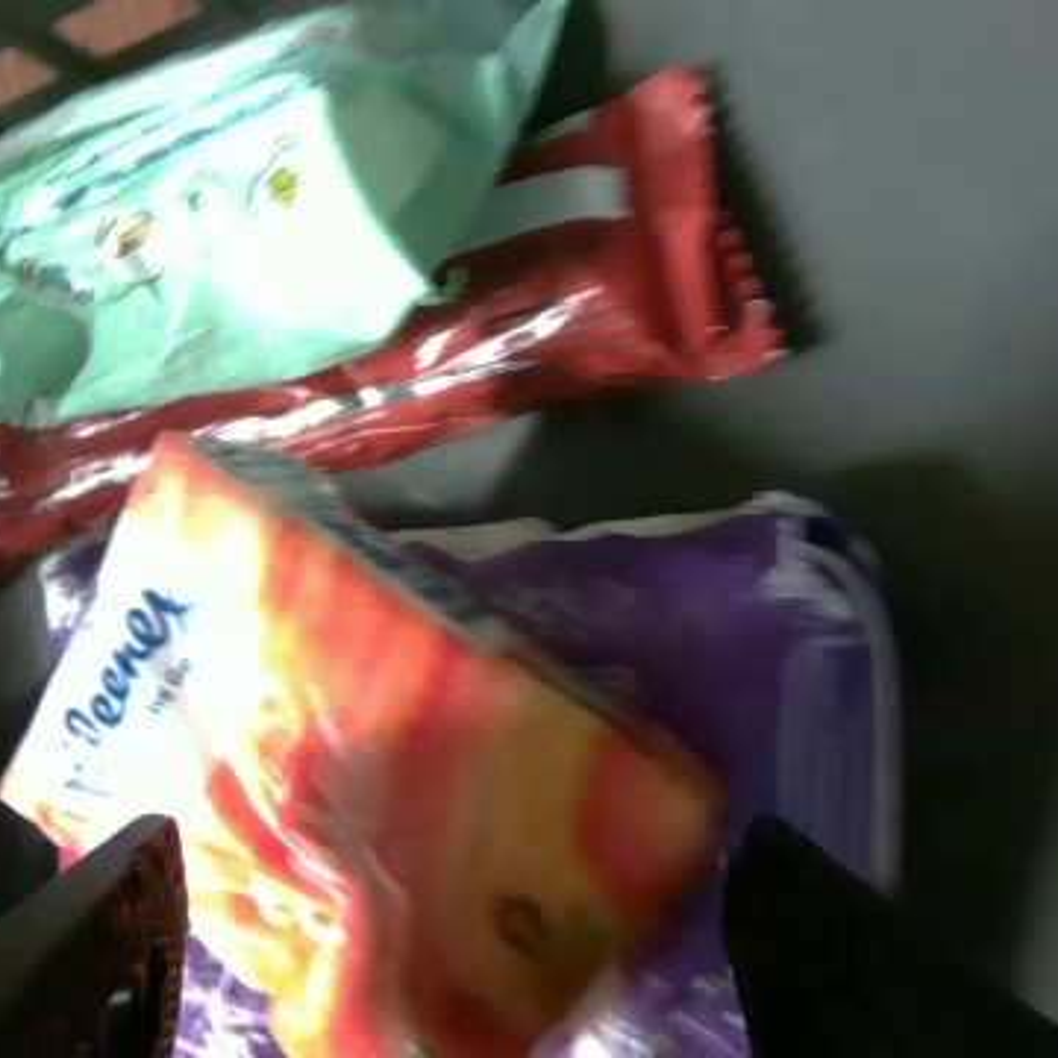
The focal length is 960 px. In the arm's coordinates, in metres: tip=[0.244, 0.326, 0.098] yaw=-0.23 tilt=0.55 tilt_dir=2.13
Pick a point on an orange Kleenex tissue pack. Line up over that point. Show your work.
Orange Kleenex tissue pack: pixel (451, 827)
Where the gripper would land: (444, 867)
Offset right in the image ≈ 0.000 m
Offset up in the image ≈ 0.004 m
Image right, in the arm's axes = (cos(yaw), sin(yaw)) = (cos(-0.23), sin(-0.23)) = (0.974, -0.228)
Image up, in the arm's axes = (-sin(yaw), cos(yaw)) = (0.228, 0.974)
Move = offset right * image right + offset up * image up = 0.000 * (0.974, -0.228) + 0.004 * (0.228, 0.974) = (0.001, 0.004) m
Goal = tip + move = (0.244, 0.326) + (0.001, 0.004) = (0.245, 0.330) m
Distance to move = sqrt(0.001^2 + 0.004^2) = 0.004 m
Lined up before moving (within 0.02 m)? 0.004 < 0.02, so yes
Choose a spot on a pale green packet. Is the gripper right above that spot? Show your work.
Pale green packet: pixel (189, 239)
Where the gripper would land: (444, 867)
Offset right in the image ≈ -0.061 m
Offset up in the image ≈ 0.074 m
Image right, in the arm's axes = (cos(yaw), sin(yaw)) = (cos(-0.23), sin(-0.23)) = (0.974, -0.228)
Image up, in the arm's axes = (-sin(yaw), cos(yaw)) = (0.228, 0.974)
Move = offset right * image right + offset up * image up = -0.061 * (0.974, -0.228) + 0.074 * (0.228, 0.974) = (-0.043, 0.086) m
Goal = tip + move = (0.244, 0.326) + (-0.043, 0.086) = (0.201, 0.412) m
Distance to move = sqrt((-0.043)^2 + 0.086^2) = 0.096 m
Lined up (within 0.02 m)? 0.096 >= 0.02, so no
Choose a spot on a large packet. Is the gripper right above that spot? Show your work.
Large packet: pixel (606, 280)
Where the gripper would land: (444, 867)
Offset right in the image ≈ -0.001 m
Offset up in the image ≈ 0.069 m
Image right, in the arm's axes = (cos(yaw), sin(yaw)) = (cos(-0.23), sin(-0.23)) = (0.974, -0.228)
Image up, in the arm's axes = (-sin(yaw), cos(yaw)) = (0.228, 0.974)
Move = offset right * image right + offset up * image up = -0.001 * (0.974, -0.228) + 0.069 * (0.228, 0.974) = (0.015, 0.067) m
Goal = tip + move = (0.244, 0.326) + (0.015, 0.067) = (0.259, 0.393) m
Distance to move = sqrt(0.015^2 + 0.067^2) = 0.069 m
Lined up (within 0.02 m)? 0.069 >= 0.02, so no
